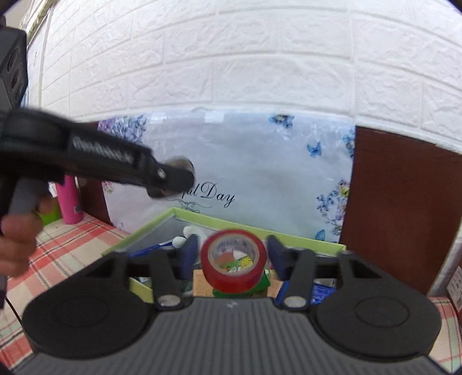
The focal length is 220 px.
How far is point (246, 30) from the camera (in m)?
0.251
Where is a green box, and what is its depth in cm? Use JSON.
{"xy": [141, 290], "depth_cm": 18.3}
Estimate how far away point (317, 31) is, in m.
0.215
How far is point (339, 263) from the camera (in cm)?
7.7
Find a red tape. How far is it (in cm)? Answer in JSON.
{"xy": [225, 281], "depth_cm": 11.2}
